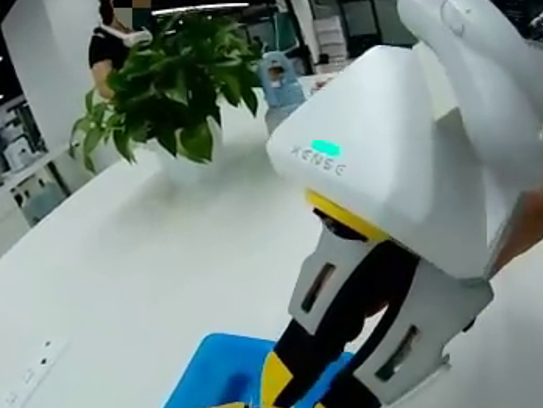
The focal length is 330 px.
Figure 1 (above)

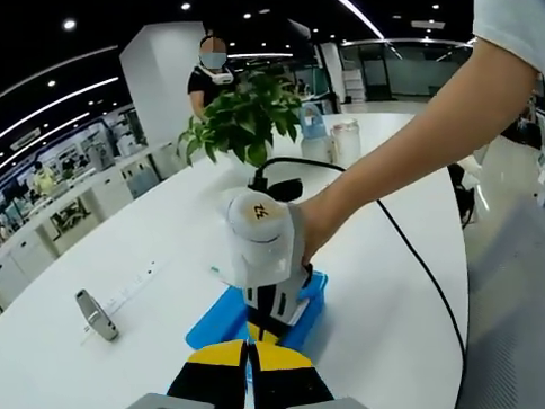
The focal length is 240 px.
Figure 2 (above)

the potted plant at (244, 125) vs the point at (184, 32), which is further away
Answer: the point at (184, 32)
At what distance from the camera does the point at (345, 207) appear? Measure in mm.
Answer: approximately 227mm
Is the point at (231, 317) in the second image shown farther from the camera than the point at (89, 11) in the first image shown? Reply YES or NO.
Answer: NO
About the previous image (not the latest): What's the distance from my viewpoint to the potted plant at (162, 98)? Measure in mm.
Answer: approximately 518mm
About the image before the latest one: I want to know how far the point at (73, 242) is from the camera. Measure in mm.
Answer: approximately 601mm
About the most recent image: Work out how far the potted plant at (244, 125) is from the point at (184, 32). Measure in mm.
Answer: approximately 3041mm
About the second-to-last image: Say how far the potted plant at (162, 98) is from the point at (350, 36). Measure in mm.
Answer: approximately 6019mm
